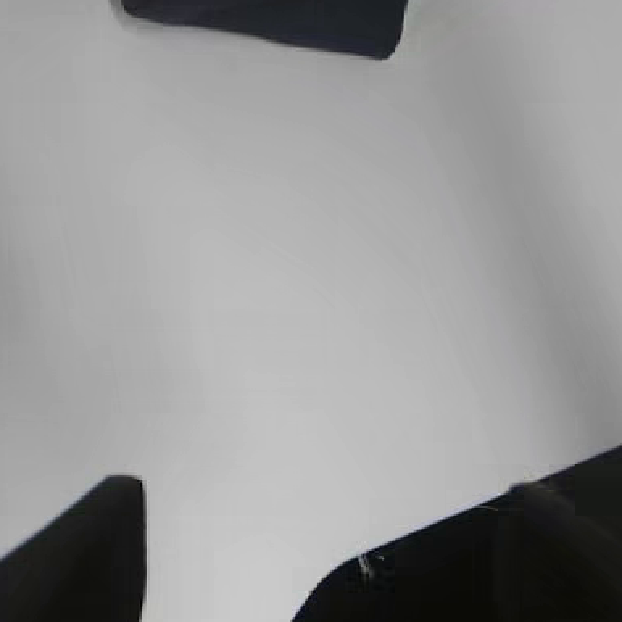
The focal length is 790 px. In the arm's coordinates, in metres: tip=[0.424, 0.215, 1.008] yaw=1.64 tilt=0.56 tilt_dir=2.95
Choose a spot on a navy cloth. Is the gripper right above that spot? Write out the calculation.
Navy cloth: pixel (366, 28)
Going straight down, the gripper lands at: (242, 520)
Gap right in the image ~ 0.054 m
Gap up in the image ~ 0.233 m
Image right, in the arm's axes = (cos(yaw), sin(yaw)) = (cos(1.64), sin(1.64)) = (-0.069, 0.998)
Image up, in the arm's axes = (-sin(yaw), cos(yaw)) = (-0.998, -0.069)
Move = gap right * image right + gap up * image up = 0.054 * (-0.069, 0.998) + 0.233 * (-0.998, -0.069) = (-0.236, 0.038) m
New position = tip + move = (0.424, 0.215) + (-0.236, 0.038) = (0.188, 0.253) m
Length of the move = sqrt((-0.236)**2 + 0.038**2) = 0.239 m
Lined up (within 0.02 m)? 0.239 >= 0.02, so no
